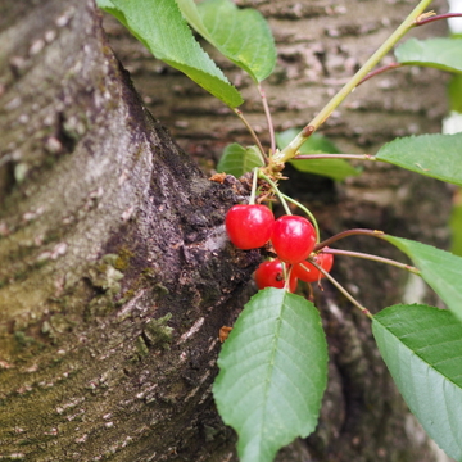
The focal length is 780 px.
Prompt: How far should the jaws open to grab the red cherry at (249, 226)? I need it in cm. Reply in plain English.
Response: The width across the red cherry at (249, 226) works out to 1.8 cm.

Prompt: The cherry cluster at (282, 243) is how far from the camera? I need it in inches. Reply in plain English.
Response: In this image, the depth of the cherry cluster at (282, 243) is roughly 11.3 in.

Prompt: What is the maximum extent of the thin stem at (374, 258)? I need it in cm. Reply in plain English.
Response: Along its longest axis, the thin stem at (374, 258) measures 3.8 cm.

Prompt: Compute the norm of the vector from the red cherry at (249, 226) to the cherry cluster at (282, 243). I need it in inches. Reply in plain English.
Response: Taking depth into account, the red cherry at (249, 226) and the cherry cluster at (282, 243) are 0.6 in apart.

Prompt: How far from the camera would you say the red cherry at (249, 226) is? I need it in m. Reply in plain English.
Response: From the lens, the red cherry at (249, 226) is about 0.284 m away.

